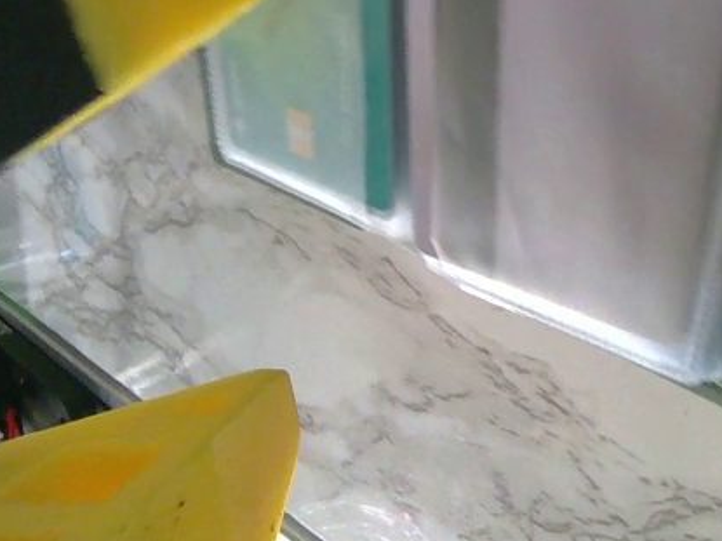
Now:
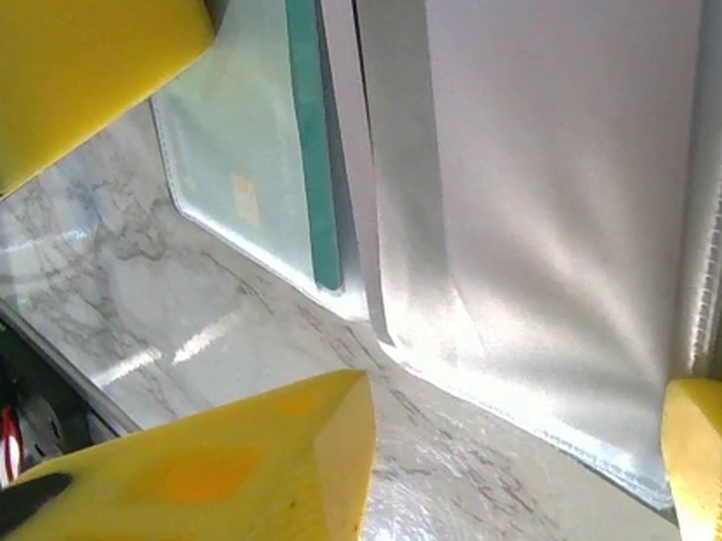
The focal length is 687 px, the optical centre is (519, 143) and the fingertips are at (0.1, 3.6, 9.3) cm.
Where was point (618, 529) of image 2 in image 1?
[652, 414]
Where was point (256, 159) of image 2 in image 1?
[314, 91]
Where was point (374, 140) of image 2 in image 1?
[439, 51]
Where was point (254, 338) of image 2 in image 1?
[287, 289]
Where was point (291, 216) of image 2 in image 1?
[347, 143]
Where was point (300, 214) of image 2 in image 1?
[356, 135]
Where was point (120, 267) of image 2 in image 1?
[148, 240]
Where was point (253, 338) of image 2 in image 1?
[286, 289]
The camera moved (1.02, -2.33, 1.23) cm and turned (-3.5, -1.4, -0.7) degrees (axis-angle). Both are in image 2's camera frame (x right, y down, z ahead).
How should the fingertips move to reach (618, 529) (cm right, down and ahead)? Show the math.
Same point in image 1: (652, 414)
Lens distortion: small
Without the rotation = (652, 414) rotated by (3.5, 1.4, 0.7) degrees = (663, 369)
Disparity in y = 369 - 529 = -160 px
Pixels from centre = 369 - 143 = 226 px
Depth = (focal length * move down - pixels from centre * move ahead) / disparity = (687 * (-2.33) - 226 * 1.23) / (-160) = (-1600.71 - 277.98) / (-160) = -1878.69 / (-160) = 11.7 cm
Right of the camera = (x - centre x) * depth / focal length = (618 - 519) * 11.7 / 687 = 1.7 cm
Down from the camera = (y - centre y) * depth / focal length = (529 - 143) * 11.7 / 687 = 6.6 cm
From the fingertips = (right, down, depth) - fingertips = (1.7, 6.6, 11.7) - (0.1, 3.6, 9.3) = (1.6, 3.0, 2.4) cm
Would closing now pinch that exact spot? no
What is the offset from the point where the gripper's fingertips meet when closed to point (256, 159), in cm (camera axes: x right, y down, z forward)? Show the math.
Same point in image 1: (314, 91)
Lens distortion: small
Without the rotation = (314, 91) rotated by (3.5, 1.4, 0.7) degrees = (332, 47)
Disparity in y = 47 - 159 = -112 px
Pixels from centre = 47 - 143 = -96 px
Depth = (focal length * move down - pixels from centre * move ahead) / disparity = (687 * (-2.33) - (-96) * 1.23) / (-112) = (-1600.71 - (-118.08)) / (-112) = -1482.63 / (-112) = 13.2 cm
Right of the camera = (x - centre x) * depth / focal length = (256 - 519) * 13.2 / 687 = -5.1 cm
Down from the camera = (y - centre y) * depth / focal length = (159 - 143) * 13.2 / 687 = 0.3 cm
From the fingertips = (right, down, depth) - fingertips = (-5.1, 0.3, 13.2) - (0.1, 3.6, 9.3) = (-5.2, -3.3, 3.9) cm
Would closing now pinch that exact spot? no
